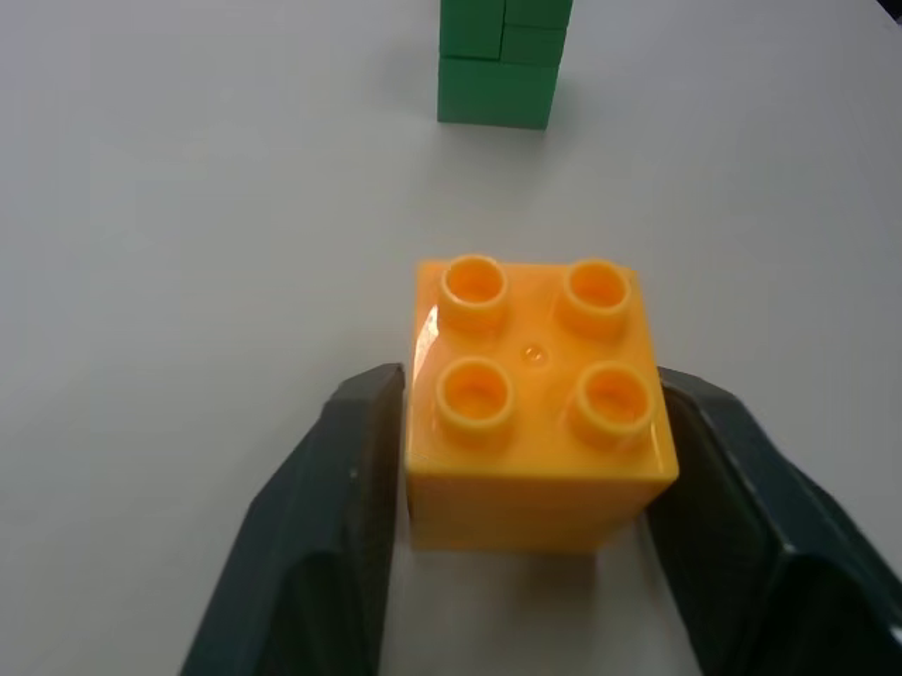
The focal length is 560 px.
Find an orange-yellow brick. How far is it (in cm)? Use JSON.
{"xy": [540, 444], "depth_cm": 7.1}
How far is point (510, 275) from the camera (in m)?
0.086
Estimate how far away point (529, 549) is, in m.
0.092
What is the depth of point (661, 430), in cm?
7.3
